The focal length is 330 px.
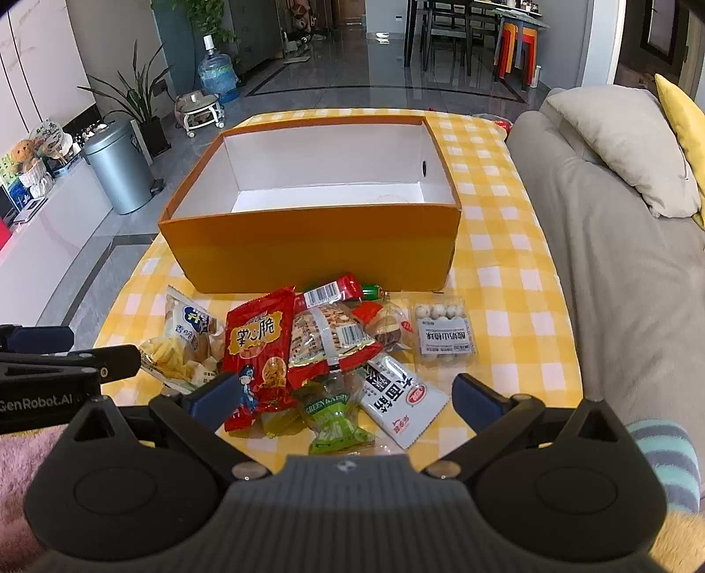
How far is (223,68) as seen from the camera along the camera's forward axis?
1.848 metres

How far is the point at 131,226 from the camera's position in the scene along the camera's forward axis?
1.176m

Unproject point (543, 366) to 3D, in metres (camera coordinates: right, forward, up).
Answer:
(0.199, 0.290, -0.070)

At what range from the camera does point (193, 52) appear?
187.6cm

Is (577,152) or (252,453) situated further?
(577,152)

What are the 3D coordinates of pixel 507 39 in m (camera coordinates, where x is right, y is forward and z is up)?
(1.235, 1.749, 2.000)

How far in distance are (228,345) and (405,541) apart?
285mm

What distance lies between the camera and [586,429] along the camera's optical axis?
69 mm

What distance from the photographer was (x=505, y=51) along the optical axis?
1.834 metres

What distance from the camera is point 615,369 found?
14.28 inches

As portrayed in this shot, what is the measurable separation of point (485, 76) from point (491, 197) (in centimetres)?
268.2

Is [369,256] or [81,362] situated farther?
[369,256]

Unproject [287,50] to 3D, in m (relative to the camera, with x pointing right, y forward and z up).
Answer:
(-0.706, 3.011, 2.866)

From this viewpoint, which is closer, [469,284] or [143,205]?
[469,284]

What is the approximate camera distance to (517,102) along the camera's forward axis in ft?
6.073

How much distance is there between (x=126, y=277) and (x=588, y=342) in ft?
4.320

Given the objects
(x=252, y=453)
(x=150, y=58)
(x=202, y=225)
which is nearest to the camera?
(x=252, y=453)

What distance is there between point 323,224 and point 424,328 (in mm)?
135

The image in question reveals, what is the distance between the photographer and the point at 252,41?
7.292ft

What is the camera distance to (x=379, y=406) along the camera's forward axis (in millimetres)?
274

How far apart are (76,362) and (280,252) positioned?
227 millimetres

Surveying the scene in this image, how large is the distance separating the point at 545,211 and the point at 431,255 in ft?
1.657

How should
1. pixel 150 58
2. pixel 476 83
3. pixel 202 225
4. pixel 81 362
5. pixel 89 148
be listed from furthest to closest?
pixel 476 83 → pixel 150 58 → pixel 89 148 → pixel 202 225 → pixel 81 362
